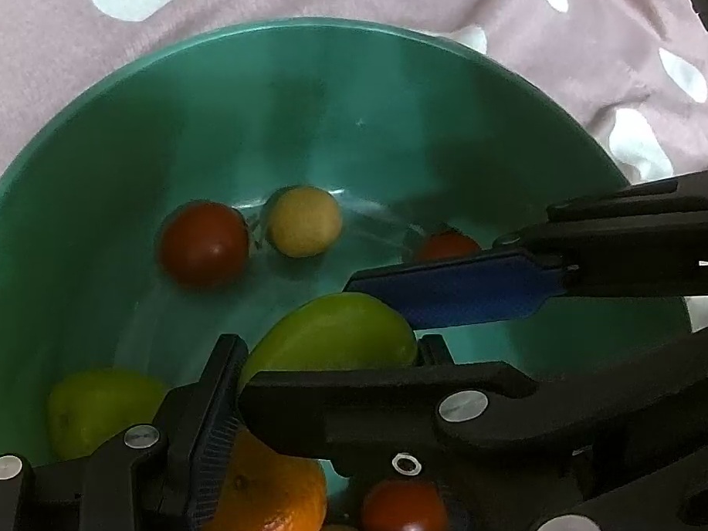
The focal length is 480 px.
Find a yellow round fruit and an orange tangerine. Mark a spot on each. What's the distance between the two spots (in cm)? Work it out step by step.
Yellow round fruit: pixel (303, 222), depth ~ 16.7 cm
Orange tangerine: pixel (272, 508), depth ~ 11.2 cm
Difference across the image ~ 7.8 cm
Depth difference = 16.7 - 11.2 = 5.5 cm
Distance = sqrt(difference across the image**2 + depth difference**2) = sqrt(7.8**2 + 5.5**2) = 9.5 cm
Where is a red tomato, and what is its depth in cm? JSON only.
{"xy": [404, 515], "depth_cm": 12.6}
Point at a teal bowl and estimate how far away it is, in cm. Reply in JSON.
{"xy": [261, 41], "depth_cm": 12.9}
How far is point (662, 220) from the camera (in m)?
0.09
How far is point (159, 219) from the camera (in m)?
0.16
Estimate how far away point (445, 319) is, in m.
0.12
